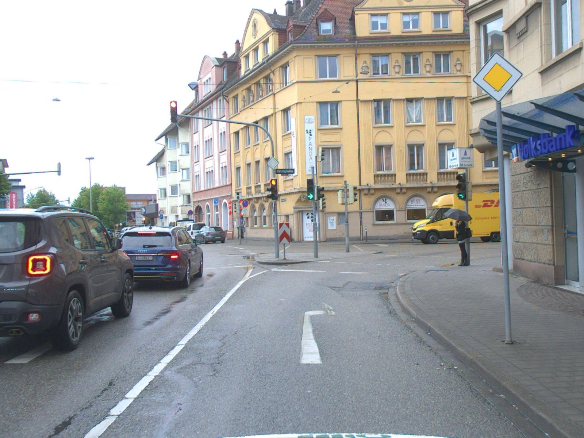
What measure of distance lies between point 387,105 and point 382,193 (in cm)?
618

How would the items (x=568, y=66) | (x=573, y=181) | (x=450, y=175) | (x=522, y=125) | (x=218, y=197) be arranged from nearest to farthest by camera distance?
(x=522, y=125)
(x=568, y=66)
(x=573, y=181)
(x=450, y=175)
(x=218, y=197)

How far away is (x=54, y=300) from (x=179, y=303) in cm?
455

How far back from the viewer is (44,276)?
6.72 m

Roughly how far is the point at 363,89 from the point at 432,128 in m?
5.70

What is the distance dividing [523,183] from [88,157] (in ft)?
223

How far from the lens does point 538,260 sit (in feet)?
42.8

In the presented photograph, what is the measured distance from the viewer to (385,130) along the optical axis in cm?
4257

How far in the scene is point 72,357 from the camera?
6.55 meters

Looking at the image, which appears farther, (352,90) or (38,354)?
(352,90)

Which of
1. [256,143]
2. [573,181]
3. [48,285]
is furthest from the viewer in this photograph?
[256,143]

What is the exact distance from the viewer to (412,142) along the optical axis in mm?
42478

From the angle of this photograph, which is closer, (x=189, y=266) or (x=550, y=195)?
(x=550, y=195)

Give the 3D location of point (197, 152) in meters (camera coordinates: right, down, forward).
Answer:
(-11.25, -7.55, 70.48)

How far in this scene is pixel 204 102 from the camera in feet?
210

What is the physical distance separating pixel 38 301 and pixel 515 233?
1156 cm

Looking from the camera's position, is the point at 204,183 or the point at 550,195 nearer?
the point at 550,195

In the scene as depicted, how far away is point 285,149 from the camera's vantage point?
45.5 m

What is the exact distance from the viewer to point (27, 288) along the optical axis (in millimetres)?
6516

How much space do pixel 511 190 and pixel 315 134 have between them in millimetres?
28619

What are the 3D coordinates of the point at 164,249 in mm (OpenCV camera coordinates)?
(-2858, 652, 13289)

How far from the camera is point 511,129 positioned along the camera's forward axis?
33.0 ft

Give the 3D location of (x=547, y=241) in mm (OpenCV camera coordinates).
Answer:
(5484, 450, 12456)
